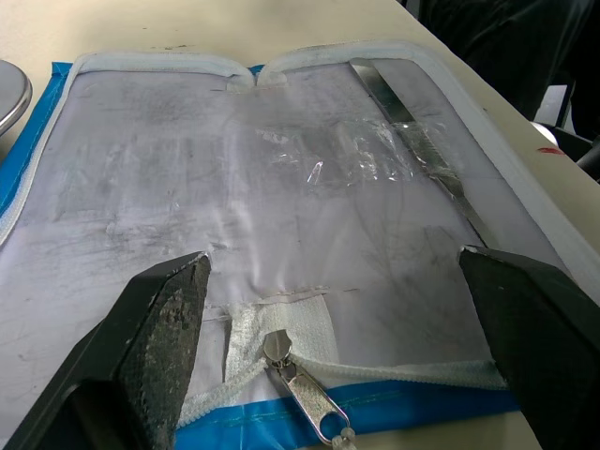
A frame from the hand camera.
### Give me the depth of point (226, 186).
around 12.3 cm

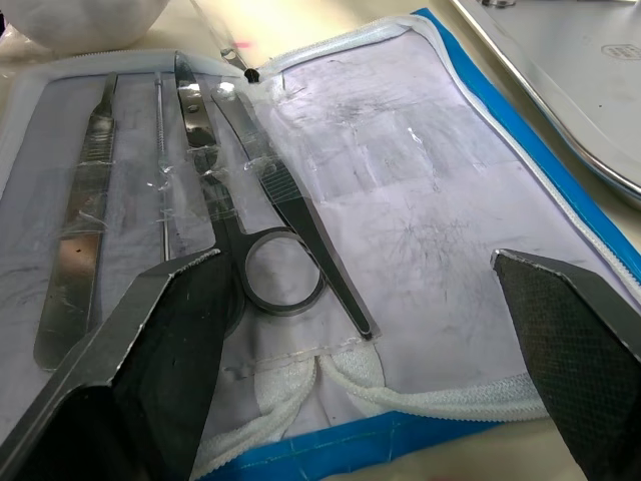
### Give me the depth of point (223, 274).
around 9.6 cm

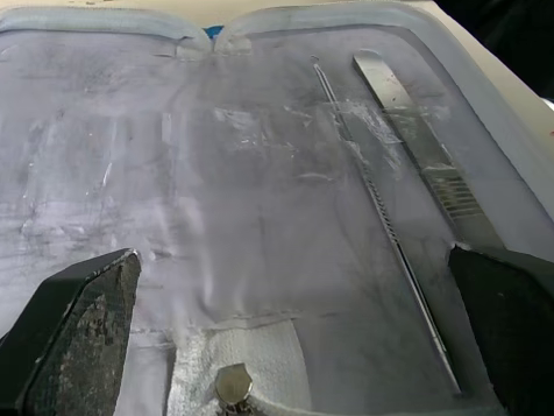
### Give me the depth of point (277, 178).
around 12.3 cm

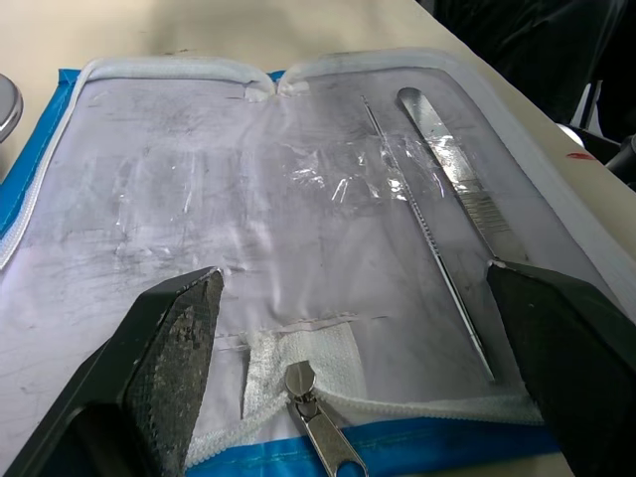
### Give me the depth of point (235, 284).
around 10.2 cm

